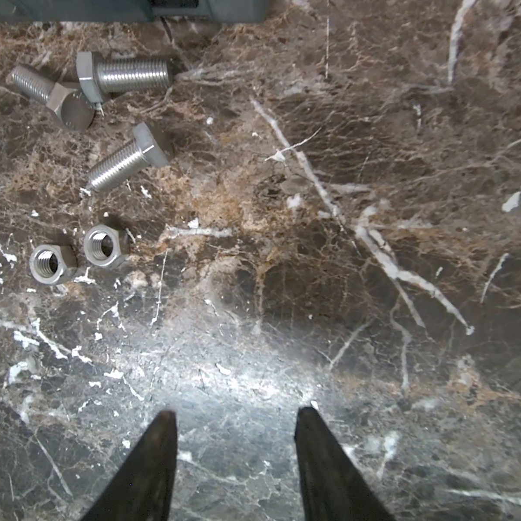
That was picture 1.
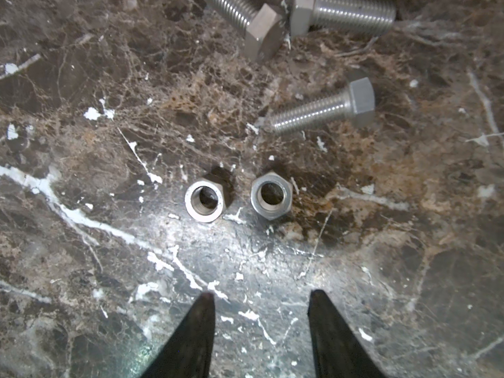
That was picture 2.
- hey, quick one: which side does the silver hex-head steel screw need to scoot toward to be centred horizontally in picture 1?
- Right
